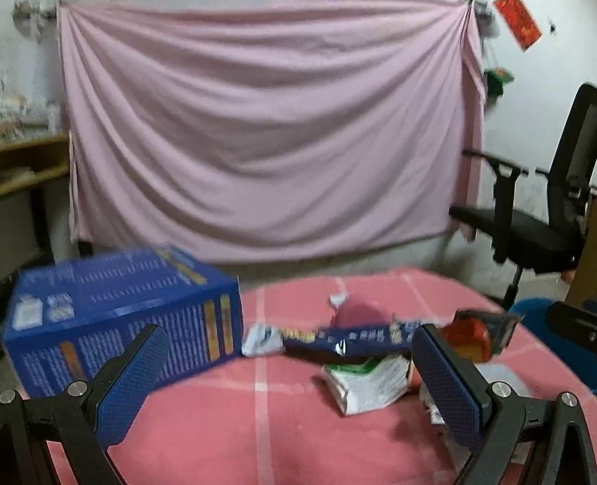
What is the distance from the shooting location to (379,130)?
3.377 feet

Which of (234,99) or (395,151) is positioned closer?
(234,99)

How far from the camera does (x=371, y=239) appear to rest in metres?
1.170

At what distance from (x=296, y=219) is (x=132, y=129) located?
2.320ft

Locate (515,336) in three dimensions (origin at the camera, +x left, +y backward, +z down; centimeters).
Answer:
(-25.3, -25.4, 10.7)

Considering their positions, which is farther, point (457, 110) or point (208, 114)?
point (457, 110)

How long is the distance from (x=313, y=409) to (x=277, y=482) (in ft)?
0.208

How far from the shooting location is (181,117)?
88.1 cm

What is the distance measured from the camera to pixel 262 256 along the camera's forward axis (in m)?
1.121

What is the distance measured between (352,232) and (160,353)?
1.094m

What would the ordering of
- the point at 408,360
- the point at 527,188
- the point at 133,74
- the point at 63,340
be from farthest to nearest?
the point at 527,188 → the point at 133,74 → the point at 408,360 → the point at 63,340

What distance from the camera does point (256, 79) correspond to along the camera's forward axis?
887 mm

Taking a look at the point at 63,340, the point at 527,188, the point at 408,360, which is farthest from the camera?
the point at 527,188

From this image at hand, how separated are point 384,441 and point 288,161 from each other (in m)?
0.972

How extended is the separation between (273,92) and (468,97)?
0.840 m

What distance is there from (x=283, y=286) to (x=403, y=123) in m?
0.945

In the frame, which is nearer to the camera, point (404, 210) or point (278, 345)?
point (278, 345)

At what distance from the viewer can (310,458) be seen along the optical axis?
0.139 meters

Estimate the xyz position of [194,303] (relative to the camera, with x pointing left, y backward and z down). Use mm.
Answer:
(72, -188, 42)

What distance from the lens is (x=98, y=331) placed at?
137mm

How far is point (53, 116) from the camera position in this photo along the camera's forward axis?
0.766 meters

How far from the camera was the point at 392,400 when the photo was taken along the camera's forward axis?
180mm

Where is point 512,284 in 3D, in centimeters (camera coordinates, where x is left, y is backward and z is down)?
(-79.5, -85.3, 15.4)
